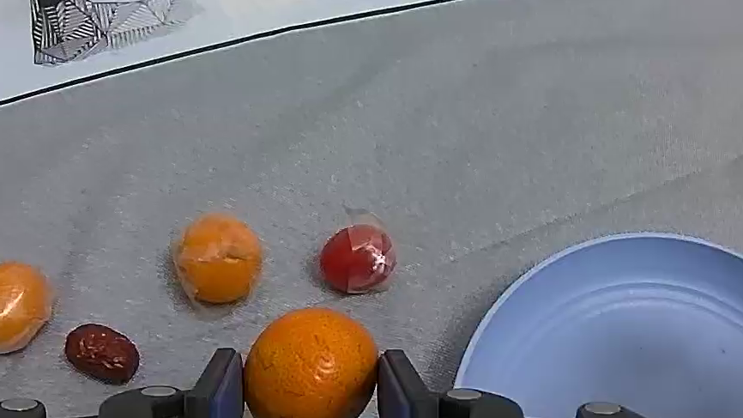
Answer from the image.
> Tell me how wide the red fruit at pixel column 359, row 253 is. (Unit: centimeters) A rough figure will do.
roughly 3 centimeters
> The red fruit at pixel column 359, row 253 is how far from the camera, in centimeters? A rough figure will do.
roughly 27 centimeters
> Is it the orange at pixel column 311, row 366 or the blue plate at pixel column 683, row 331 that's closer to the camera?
the orange
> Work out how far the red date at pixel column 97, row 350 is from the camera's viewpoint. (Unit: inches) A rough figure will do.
roughly 10 inches
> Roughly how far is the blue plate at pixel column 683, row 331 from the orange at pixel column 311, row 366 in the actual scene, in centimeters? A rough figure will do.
roughly 20 centimeters
